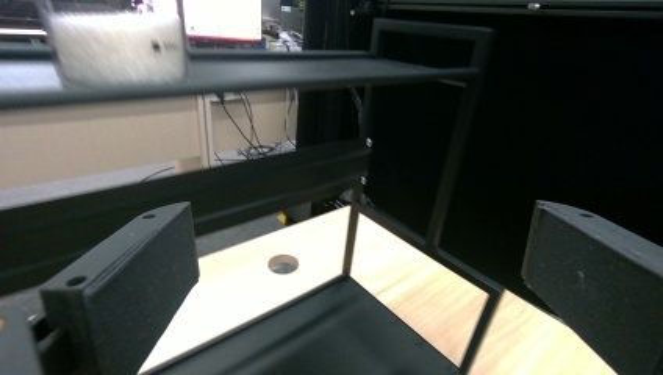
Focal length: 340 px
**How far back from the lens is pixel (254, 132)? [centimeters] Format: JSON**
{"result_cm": 165}

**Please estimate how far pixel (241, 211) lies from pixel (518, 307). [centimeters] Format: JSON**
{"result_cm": 39}

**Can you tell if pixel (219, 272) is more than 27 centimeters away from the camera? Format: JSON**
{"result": true}

